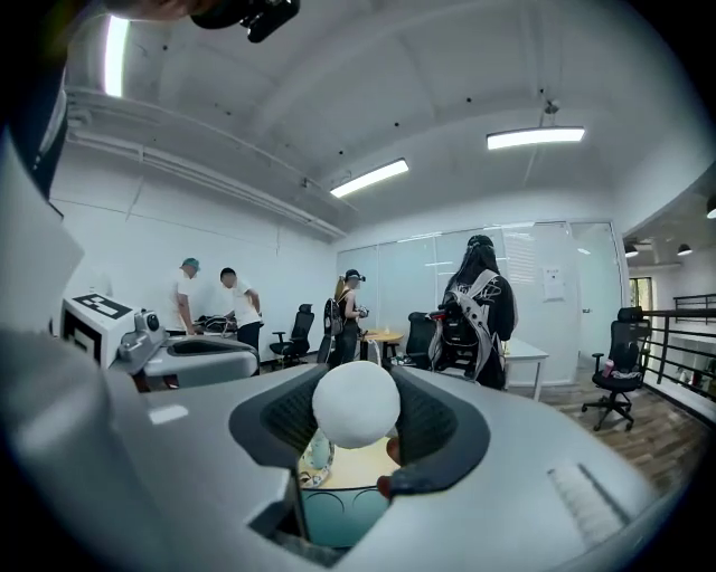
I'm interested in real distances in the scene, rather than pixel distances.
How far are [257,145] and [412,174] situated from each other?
267.8cm

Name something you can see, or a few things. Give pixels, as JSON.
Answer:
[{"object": "white ball", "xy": [354, 406]}]

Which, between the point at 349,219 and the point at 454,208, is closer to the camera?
the point at 454,208

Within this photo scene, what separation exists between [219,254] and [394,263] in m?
2.793

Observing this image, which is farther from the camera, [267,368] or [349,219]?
[349,219]

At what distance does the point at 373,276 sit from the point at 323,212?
182.8 centimetres

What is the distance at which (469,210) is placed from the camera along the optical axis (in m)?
2.208

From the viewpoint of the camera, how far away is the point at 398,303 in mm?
2730

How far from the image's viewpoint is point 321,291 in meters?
3.519

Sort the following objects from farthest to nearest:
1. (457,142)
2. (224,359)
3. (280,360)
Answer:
(280,360) → (457,142) → (224,359)

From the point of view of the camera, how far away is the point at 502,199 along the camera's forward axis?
189.9 centimetres

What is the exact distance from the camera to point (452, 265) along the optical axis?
7.544 feet

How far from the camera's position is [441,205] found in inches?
97.42

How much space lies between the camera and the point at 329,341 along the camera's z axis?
180.2 cm

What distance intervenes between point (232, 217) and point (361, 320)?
9.349ft

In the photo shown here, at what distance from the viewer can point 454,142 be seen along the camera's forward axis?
5.950 feet

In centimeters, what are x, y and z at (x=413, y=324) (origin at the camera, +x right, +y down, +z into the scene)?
(70.5, 56.4, 220.6)

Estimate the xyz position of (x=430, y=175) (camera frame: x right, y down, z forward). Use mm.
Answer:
(1225, -1927, 2593)
